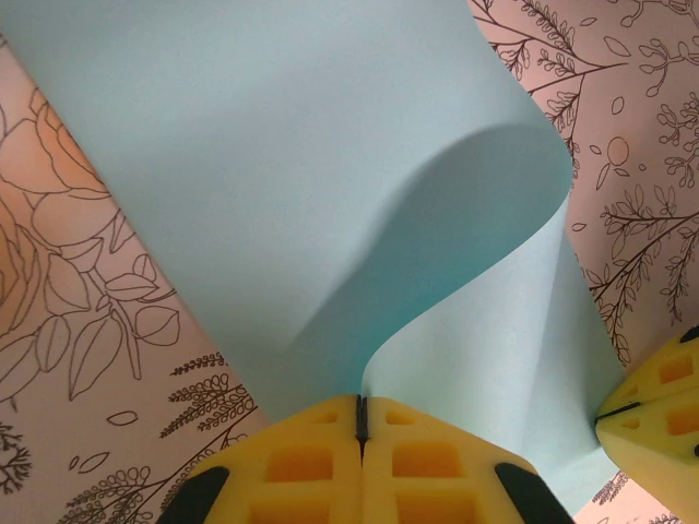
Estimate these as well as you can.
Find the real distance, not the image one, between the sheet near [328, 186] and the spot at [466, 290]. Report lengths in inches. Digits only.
1.8

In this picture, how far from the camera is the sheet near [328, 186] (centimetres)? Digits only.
10.0

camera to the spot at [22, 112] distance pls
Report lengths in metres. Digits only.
0.079

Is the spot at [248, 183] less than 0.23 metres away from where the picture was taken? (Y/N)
Y

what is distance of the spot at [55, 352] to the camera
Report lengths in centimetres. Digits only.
8.4

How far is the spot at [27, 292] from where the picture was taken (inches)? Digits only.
3.2

